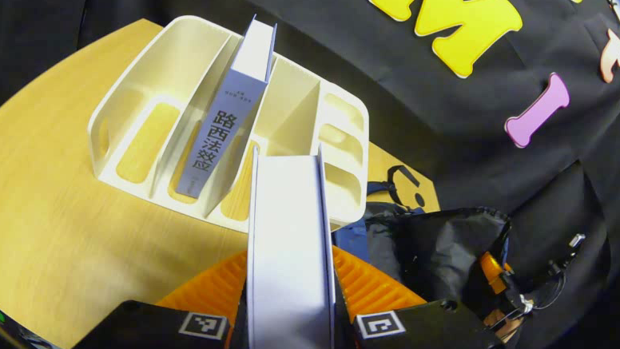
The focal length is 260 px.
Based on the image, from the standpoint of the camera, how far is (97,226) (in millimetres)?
227

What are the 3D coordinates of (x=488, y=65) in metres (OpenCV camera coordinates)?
(0.478, -0.297, 0.481)

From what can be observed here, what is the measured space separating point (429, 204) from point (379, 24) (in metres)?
0.62

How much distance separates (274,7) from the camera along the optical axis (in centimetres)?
43.6

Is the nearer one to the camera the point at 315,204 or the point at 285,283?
the point at 285,283

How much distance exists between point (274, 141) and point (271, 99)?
3.62 inches

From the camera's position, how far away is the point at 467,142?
68.9cm

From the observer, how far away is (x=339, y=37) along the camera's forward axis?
493 millimetres

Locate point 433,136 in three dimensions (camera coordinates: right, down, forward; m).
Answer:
(0.375, -0.120, 0.693)

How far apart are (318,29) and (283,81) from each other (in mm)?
237

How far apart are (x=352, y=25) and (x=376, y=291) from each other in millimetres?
573

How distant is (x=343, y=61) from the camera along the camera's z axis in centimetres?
53.7

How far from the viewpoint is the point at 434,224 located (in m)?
0.46

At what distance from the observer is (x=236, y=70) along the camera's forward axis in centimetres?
16.8

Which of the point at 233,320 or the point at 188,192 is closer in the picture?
the point at 233,320

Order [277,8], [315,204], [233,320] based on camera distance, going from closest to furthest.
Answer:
1. [233,320]
2. [315,204]
3. [277,8]

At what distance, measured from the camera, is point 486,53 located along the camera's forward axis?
455 millimetres

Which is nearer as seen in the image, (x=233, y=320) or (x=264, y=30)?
(x=233, y=320)

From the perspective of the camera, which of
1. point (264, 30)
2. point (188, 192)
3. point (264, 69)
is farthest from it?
point (188, 192)

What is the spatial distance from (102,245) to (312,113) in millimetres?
351

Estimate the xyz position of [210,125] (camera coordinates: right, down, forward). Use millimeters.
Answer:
(-91, -49, 215)

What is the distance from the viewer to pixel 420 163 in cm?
79.6

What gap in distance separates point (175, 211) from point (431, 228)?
459 mm
